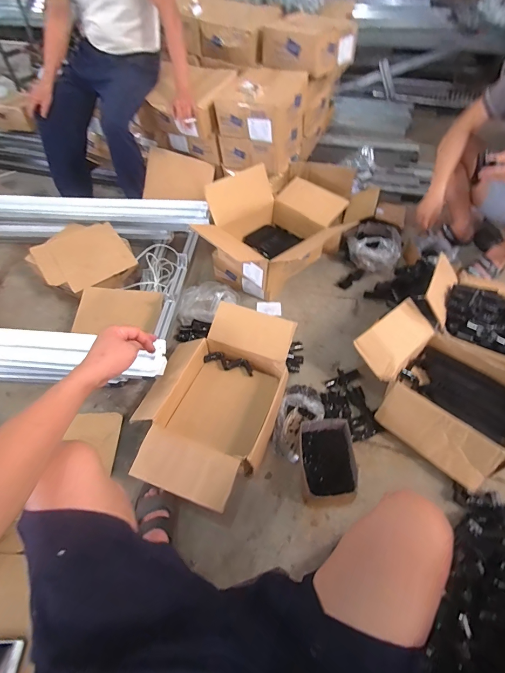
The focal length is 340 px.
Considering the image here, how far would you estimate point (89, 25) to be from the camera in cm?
134.5

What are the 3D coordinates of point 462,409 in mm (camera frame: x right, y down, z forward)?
(585, 202, 942)

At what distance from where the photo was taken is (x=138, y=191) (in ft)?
5.23

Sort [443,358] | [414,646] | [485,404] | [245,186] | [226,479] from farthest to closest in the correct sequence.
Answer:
[245,186]
[443,358]
[485,404]
[226,479]
[414,646]

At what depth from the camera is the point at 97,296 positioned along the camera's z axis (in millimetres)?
1258

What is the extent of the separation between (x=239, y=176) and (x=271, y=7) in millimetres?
1171

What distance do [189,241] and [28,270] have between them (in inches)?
30.86

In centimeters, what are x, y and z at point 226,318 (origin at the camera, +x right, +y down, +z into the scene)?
(-8.1, -5.7, 107.3)

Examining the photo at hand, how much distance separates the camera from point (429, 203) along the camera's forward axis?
1.35 m

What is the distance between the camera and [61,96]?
1.47m

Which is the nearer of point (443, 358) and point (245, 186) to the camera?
point (443, 358)

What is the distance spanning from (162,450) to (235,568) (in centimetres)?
34.1

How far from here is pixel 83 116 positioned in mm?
1559

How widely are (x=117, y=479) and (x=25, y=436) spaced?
24.06 inches

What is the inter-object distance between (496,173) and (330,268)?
2.137 ft

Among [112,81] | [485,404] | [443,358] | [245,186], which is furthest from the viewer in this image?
[112,81]

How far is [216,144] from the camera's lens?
4.889ft

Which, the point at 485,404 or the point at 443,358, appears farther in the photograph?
the point at 443,358

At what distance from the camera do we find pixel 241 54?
1601mm

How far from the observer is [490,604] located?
27.79 inches

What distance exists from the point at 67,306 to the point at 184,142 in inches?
35.09

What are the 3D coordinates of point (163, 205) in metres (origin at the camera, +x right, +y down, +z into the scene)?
(-0.387, -0.571, 1.475)

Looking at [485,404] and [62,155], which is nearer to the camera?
[485,404]
